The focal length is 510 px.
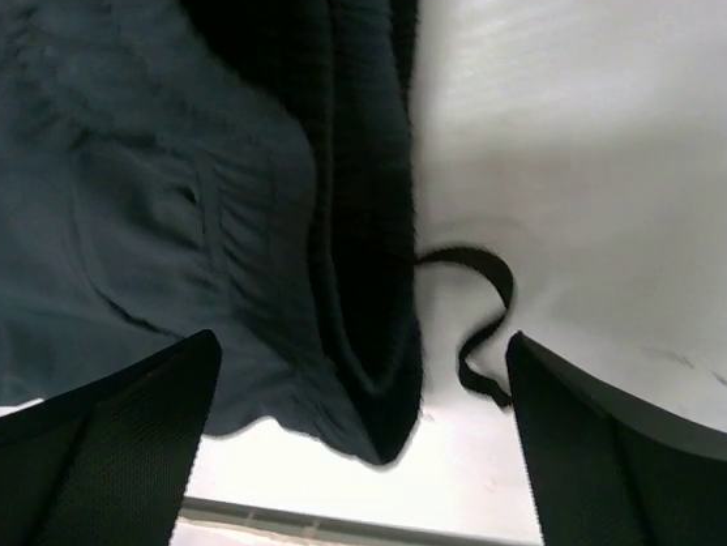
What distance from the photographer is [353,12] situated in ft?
0.407

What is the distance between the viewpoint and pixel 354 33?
0.417ft

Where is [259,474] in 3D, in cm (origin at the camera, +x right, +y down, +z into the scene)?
(-6.5, 12.7, 32.0)

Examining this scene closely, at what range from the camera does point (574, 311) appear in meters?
0.163

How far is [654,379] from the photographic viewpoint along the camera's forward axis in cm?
17.0

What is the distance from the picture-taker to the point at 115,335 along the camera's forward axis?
0.768ft

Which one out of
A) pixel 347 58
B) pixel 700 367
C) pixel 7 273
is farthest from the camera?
pixel 7 273

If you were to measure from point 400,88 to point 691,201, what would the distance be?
0.082 metres

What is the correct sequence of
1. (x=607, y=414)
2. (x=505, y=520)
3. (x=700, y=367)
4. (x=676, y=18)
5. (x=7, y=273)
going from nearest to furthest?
1. (x=607, y=414)
2. (x=676, y=18)
3. (x=700, y=367)
4. (x=7, y=273)
5. (x=505, y=520)

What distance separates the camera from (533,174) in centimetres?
14.0

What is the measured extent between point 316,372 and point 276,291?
0.110 feet

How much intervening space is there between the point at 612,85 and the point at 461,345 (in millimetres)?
104

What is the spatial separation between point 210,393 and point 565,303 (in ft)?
0.367

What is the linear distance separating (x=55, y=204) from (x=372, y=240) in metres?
0.125

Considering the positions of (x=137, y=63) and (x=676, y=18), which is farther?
(x=137, y=63)

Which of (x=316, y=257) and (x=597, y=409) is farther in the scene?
(x=316, y=257)

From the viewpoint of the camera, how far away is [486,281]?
0.168 meters

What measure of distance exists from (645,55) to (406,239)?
79mm

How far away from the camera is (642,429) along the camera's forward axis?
0.077 m

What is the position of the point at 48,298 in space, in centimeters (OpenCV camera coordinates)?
(-14.1, 1.2, 23.3)

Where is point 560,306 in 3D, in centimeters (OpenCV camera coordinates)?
(6.5, 1.1, 16.4)

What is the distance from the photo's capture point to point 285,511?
1.141ft
